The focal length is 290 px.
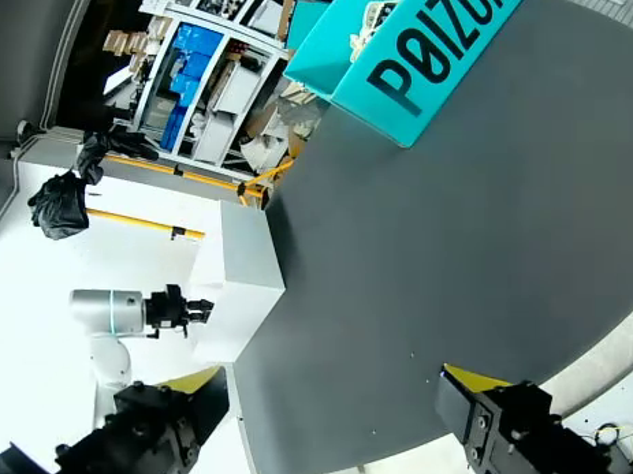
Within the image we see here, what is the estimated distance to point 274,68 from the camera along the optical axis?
222.1 cm

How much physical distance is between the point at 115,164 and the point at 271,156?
144.2 cm

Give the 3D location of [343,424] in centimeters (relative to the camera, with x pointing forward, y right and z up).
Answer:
(38.7, 4.0, -29.6)

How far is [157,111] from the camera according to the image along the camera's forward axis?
2.273 metres

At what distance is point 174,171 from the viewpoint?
1.999 metres

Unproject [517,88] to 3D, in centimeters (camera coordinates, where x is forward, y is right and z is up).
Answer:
(27.1, 25.3, 20.6)

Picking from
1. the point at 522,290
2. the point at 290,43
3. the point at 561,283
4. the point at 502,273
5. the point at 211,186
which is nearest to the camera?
the point at 561,283

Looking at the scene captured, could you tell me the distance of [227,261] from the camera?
1.964 ft

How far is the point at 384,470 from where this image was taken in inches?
41.20

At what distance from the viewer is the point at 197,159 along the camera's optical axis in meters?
2.370

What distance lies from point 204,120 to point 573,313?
2.505 meters

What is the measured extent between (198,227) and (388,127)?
227.1 cm

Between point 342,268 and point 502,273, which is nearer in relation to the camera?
point 502,273

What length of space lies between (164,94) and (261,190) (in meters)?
1.383

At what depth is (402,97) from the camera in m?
0.352

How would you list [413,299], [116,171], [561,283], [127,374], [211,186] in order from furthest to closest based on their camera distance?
[211,186] → [116,171] → [127,374] → [413,299] → [561,283]

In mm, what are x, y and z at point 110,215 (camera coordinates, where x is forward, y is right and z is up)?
(1342, -1184, 163)

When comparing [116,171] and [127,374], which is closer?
[127,374]

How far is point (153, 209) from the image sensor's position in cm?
210.4

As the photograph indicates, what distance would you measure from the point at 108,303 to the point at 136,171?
2038 mm

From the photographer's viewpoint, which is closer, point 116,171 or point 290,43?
point 290,43

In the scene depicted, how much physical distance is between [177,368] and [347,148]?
5.162ft

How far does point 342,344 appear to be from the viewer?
0.437m
